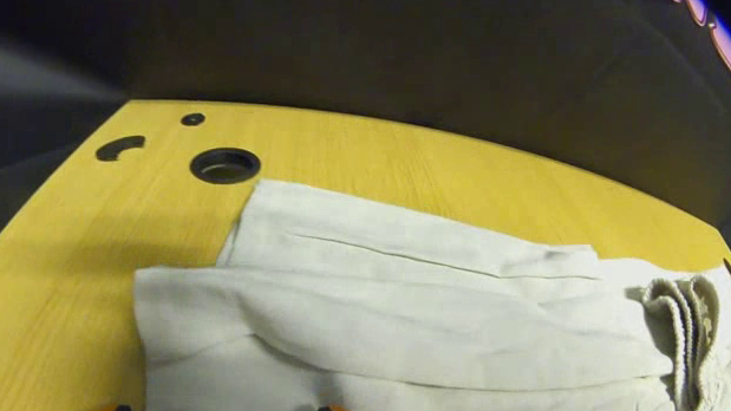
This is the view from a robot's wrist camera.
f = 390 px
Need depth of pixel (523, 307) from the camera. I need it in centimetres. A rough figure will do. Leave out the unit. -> 21
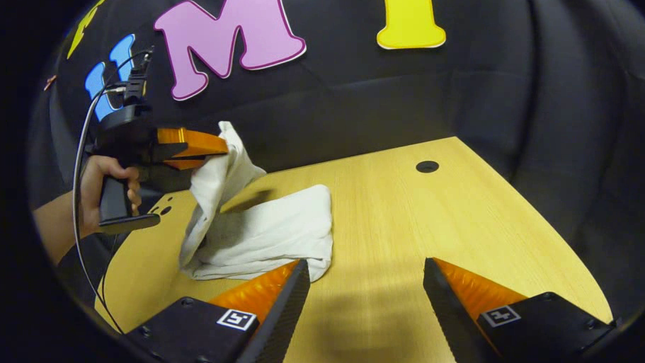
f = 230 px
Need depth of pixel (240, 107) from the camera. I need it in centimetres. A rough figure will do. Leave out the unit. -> 51
